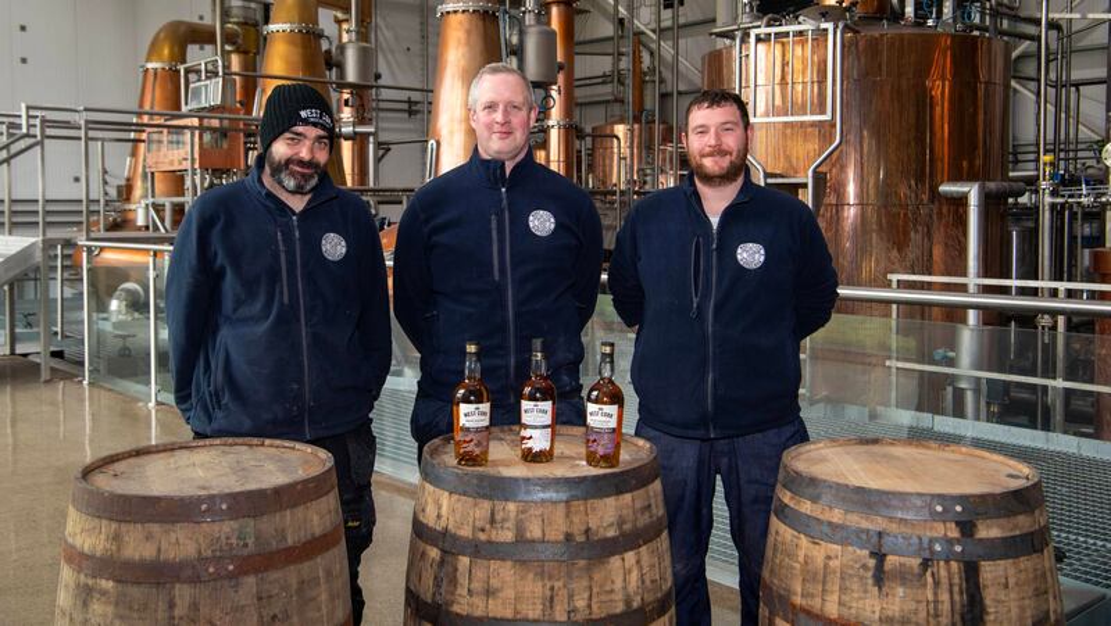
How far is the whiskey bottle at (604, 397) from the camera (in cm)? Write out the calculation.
Endpoints: (606, 342), (603, 468)
True size ≈ 22.5 cm
Size in the image = √((606 − 603)² + (468 − 342)²) = 126 px
Focal length ≈ 1060 px
Distance = focal length × true size ÷ size in the image = 1060 × 22.5 ÷ 126 = 189.3 cm
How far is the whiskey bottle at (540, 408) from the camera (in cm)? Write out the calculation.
Endpoints: (538, 338), (538, 462)
True size ≈ 22.4 cm
Size in the image = 462 − 338 = 124 px
Distance = focal length × true size ÷ size in the image = 1060 × 22.4 ÷ 124 = 191.5 cm
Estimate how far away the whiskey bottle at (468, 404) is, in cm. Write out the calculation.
Endpoints: (471, 342), (471, 466)
True size ≈ 22.4 cm
Size in the image = 466 − 342 = 124 px
Distance = focal length × true size ÷ size in the image = 1060 × 22.4 ÷ 124 = 191.5 cm
